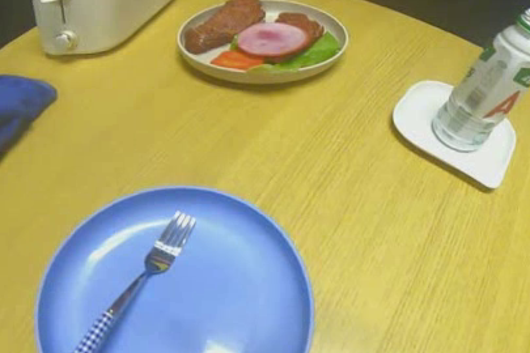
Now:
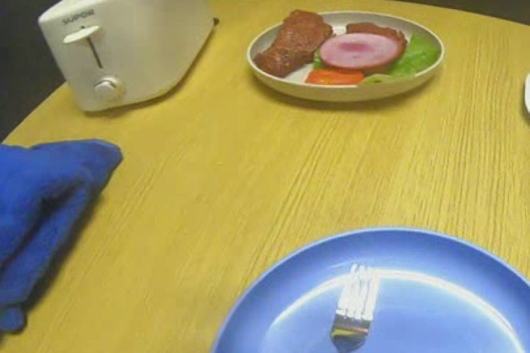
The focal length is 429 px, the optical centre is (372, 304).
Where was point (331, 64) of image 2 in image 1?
[241, 48]
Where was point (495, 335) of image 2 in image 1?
[261, 286]
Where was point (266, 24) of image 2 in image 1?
[212, 2]
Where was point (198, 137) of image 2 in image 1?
[116, 92]
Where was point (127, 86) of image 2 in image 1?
[79, 41]
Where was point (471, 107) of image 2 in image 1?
[345, 104]
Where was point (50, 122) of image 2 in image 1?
[14, 58]
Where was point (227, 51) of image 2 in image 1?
[173, 20]
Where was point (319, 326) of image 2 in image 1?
[139, 251]
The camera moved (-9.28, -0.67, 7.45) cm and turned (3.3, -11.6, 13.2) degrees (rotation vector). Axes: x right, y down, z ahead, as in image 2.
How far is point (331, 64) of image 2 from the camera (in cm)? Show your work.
In image 1: (241, 48)
Lens distortion: too large to triangulate
Estimated depth: about 36.1 cm
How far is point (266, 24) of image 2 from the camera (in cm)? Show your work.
In image 1: (212, 2)
Lens distortion: too large to triangulate
Estimated depth: about 46.6 cm
